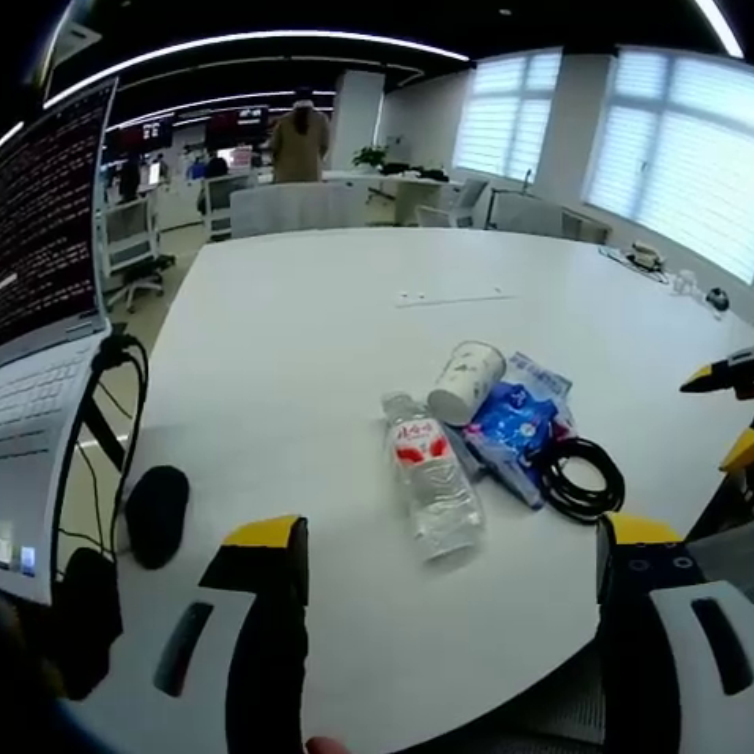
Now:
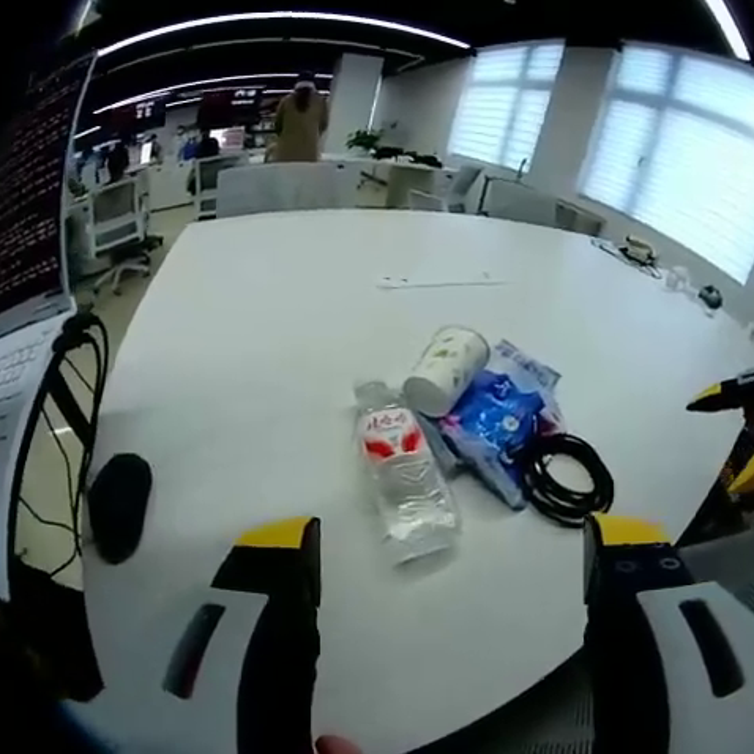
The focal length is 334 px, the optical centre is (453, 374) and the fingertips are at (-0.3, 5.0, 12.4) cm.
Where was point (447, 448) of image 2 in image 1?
[470, 454]
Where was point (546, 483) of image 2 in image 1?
[562, 484]
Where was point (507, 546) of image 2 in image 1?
[527, 542]
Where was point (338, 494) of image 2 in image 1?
[371, 498]
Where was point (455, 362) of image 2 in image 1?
[474, 375]
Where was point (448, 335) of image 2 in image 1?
[467, 350]
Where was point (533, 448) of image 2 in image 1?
[549, 452]
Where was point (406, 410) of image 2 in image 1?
[431, 420]
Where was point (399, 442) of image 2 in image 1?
[428, 449]
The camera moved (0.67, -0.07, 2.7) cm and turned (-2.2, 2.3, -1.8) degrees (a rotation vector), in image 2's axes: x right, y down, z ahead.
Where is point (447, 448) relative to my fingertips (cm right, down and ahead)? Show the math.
In image 1: (470, 454)
Lens distortion: small
Without the rotation = (470, 454) rotated by (2.2, -2.3, 1.8) degrees = (454, 441)
Disparity in x = 454 - 447 = 7 px, too small to triangulate
Depth: about 29.3 cm
Right of the camera = (x - centre x) * depth / focal length = (447 - 453) * 29.3 / 334 = -0.5 cm
Down from the camera = (y - centre y) * depth / focal length = (448 - 374) * 29.3 / 334 = 6.5 cm
Offset = (right, down, depth) - fingertips = (-0.5, 6.5, 29.3) - (-0.3, 5.0, 12.4) = (-0.2, 1.5, 16.9) cm
Would the fingertips close on that exact spot? no
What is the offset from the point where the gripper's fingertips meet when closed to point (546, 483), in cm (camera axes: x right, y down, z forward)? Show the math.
In image 1: (562, 484)
Lens distortion: too large to triangulate
Depth: about 29.4 cm
Right of the camera: about 8.8 cm
Down from the camera: about 10.2 cm
Offset = (right, down, depth) - fingertips = (8.8, 10.2, 29.4) - (-0.3, 5.0, 12.4) = (9.1, 5.2, 17.0) cm
Would the fingertips close on that exact spot? no
